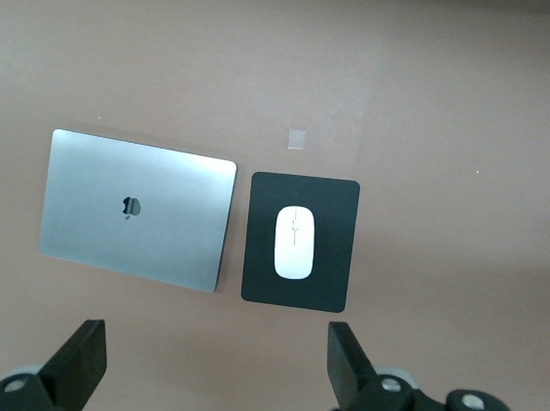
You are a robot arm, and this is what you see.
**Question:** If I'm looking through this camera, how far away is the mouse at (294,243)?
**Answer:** 57.2 centimeters

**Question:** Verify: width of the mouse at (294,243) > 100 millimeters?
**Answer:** No

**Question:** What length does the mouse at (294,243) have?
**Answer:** 11.4 centimeters

